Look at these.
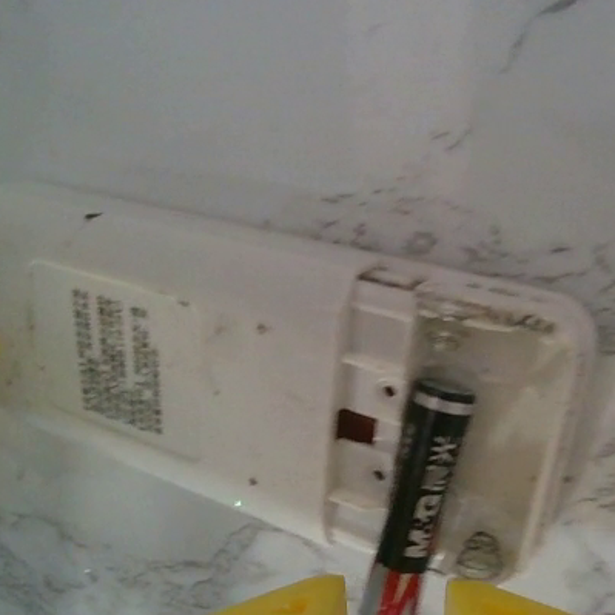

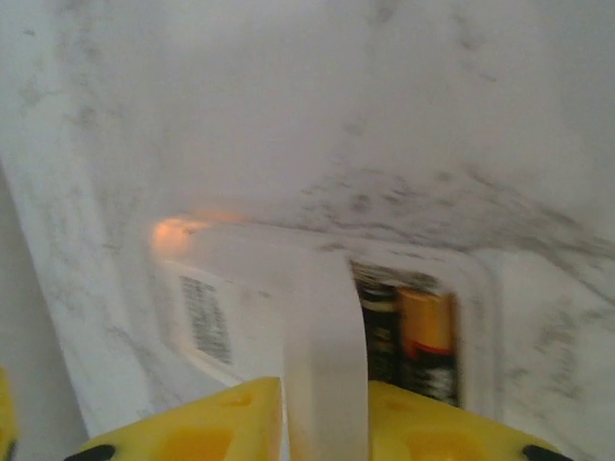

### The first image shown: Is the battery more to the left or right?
Right

